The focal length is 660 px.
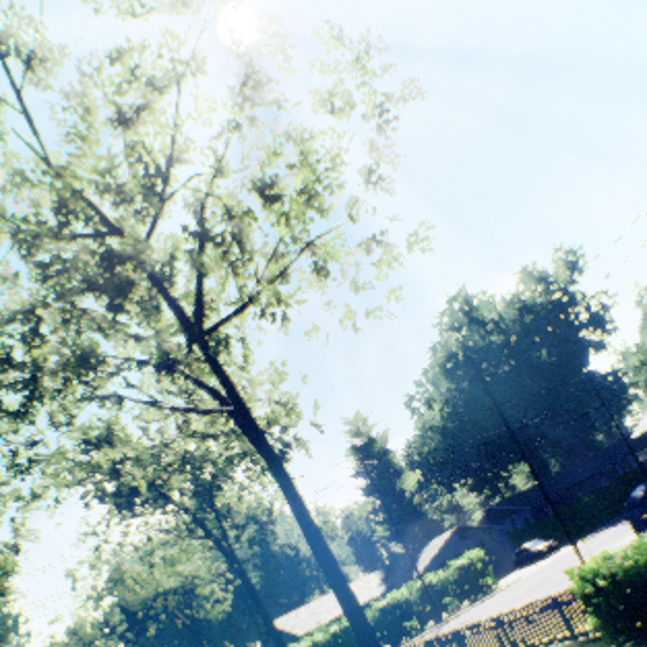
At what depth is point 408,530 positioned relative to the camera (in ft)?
241

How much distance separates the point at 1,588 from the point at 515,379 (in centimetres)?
5846

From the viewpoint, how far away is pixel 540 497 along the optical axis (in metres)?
67.2

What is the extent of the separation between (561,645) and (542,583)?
17.8 metres

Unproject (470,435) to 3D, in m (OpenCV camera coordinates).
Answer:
(16.90, 12.98, 73.14)

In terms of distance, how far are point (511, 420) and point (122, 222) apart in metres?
60.5

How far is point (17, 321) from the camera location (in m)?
22.7

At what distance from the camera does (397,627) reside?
39.1 metres

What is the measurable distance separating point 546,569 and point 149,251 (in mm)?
30112

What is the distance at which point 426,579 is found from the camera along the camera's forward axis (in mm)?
42128

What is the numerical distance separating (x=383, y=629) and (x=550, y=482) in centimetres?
4092

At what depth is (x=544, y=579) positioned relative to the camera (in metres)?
32.2

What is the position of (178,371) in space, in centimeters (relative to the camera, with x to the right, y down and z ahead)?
(-532, 205, 2602)

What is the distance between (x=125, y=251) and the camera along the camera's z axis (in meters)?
20.2

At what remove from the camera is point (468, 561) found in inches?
1733

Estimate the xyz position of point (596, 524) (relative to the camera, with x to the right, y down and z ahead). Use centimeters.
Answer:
(2247, 1647, 5007)

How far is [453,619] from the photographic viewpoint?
1457 inches

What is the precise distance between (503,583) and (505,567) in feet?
45.9

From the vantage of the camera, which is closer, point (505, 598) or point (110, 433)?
point (505, 598)
